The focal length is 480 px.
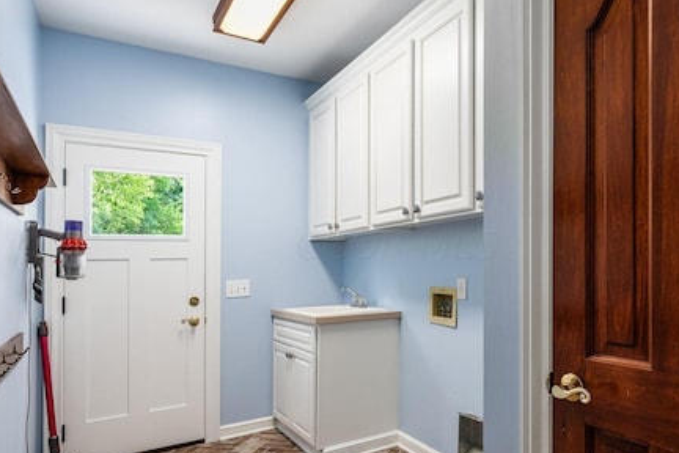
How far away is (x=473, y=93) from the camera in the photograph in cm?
220

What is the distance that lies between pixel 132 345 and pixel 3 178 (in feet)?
5.72

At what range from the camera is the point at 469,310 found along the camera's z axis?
2.68 metres

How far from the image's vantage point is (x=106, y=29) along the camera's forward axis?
10.8 feet

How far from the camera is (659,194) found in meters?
1.07

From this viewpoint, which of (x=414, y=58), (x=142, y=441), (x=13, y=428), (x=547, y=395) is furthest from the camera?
(x=142, y=441)

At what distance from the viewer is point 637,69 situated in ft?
3.78

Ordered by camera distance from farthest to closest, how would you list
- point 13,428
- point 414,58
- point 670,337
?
point 414,58, point 13,428, point 670,337

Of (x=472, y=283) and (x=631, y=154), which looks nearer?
(x=631, y=154)

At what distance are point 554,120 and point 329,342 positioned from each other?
2.09 meters

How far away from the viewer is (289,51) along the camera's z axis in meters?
3.49

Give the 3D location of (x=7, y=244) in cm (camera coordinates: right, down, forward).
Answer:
(-130, 8, 207)

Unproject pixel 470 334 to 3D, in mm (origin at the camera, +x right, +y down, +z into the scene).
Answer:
(761, 621, 2667)

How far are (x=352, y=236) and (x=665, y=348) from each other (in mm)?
2843

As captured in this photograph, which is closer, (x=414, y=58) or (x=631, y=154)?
(x=631, y=154)

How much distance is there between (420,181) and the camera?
8.42 feet

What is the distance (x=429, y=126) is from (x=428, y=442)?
1.95 metres

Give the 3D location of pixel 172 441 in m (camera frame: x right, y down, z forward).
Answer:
(-1.14, 1.49, 3.43)

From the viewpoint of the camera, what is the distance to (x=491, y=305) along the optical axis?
1.55 m

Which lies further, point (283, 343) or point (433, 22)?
point (283, 343)

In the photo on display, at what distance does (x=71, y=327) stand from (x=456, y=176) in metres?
2.59

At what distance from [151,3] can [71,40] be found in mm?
758

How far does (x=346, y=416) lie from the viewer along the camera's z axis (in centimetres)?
308
